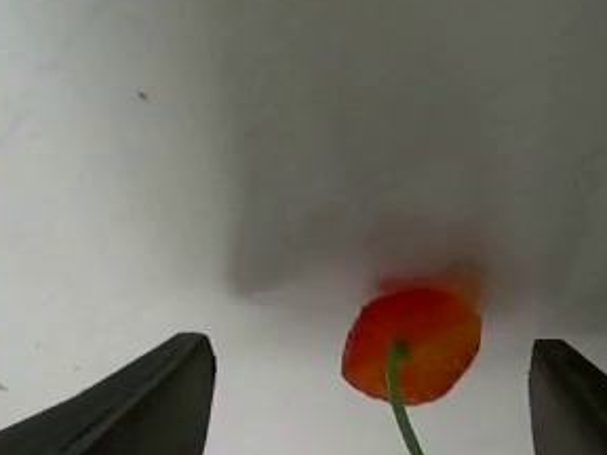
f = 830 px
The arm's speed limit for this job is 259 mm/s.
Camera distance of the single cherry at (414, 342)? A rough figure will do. About 0.14 metres from the camera.
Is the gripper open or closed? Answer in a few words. It is open.
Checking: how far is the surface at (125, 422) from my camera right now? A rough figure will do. The camera is 0.11 metres from the surface at (125, 422).
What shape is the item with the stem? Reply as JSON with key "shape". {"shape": "round"}
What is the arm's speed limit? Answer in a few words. 259 mm/s
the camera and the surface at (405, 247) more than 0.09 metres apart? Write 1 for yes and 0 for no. 1
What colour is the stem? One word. Green
